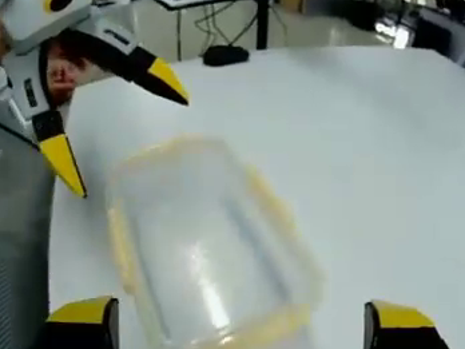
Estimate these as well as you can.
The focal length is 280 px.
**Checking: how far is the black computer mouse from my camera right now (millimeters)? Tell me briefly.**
541 mm or so.

